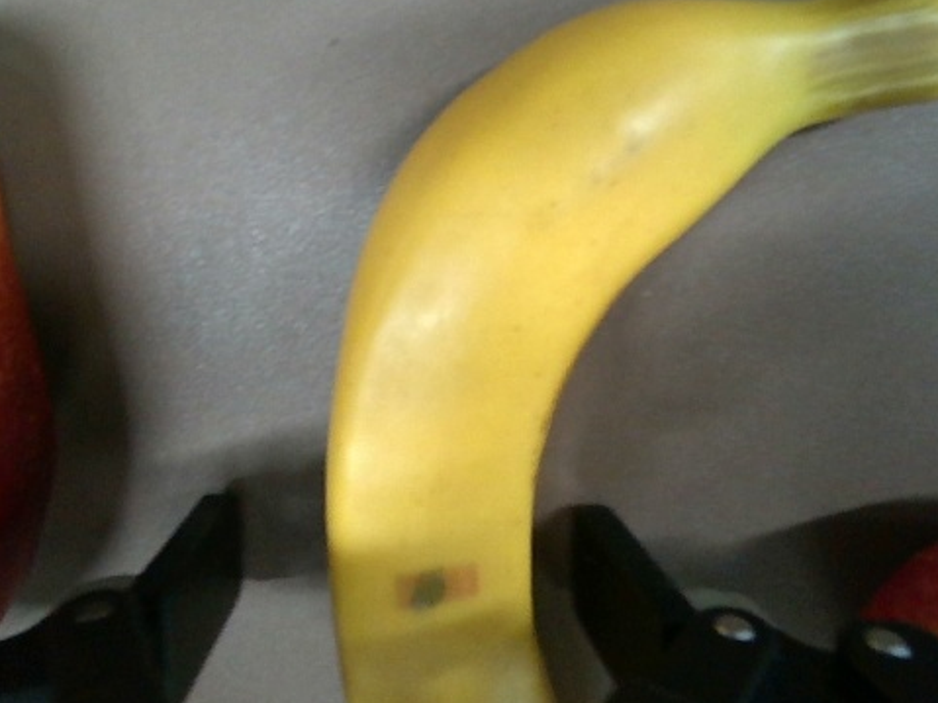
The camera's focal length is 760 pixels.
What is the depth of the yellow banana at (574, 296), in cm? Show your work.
Actual size ≈ 11.1 cm
Opposite edges: (341, 659), (766, 1)
Apparent size = √((766 − 341)² + (659 − 1)²) = 783 px
Depth = focal length × actual size / apparent size = 760 × 11.1 / 783 = 10.8 cm
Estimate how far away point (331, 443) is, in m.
0.109
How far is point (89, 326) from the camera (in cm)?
15.0
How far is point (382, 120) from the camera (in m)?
0.137
